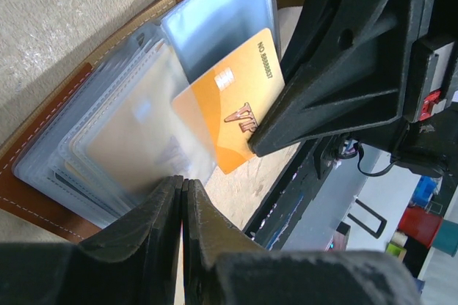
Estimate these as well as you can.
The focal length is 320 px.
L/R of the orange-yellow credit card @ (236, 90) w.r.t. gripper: right
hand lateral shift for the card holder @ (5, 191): 5.7 centimetres left
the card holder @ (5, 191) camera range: 10.6 centimetres
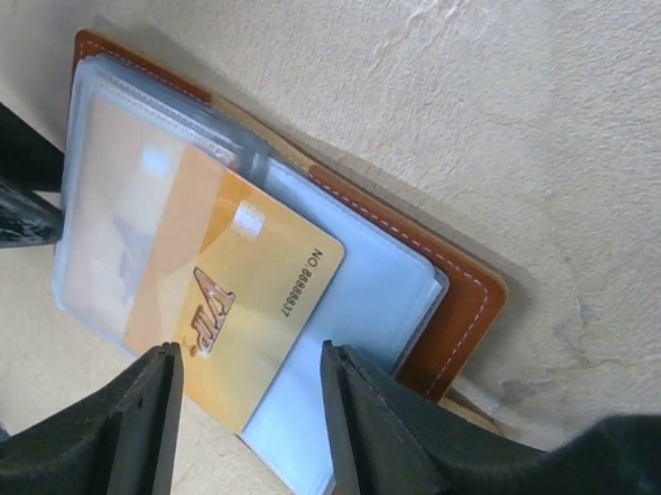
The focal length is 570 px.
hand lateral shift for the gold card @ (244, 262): 0.3 centimetres left
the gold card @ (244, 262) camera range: 16.5 centimetres
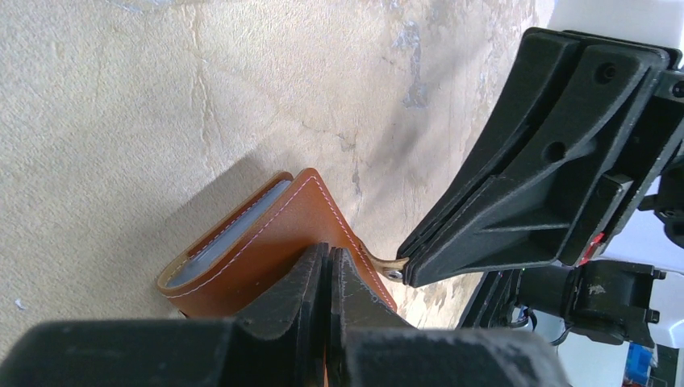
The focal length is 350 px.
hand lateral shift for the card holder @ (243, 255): 2.9 centimetres left
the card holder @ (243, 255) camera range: 12.4 centimetres
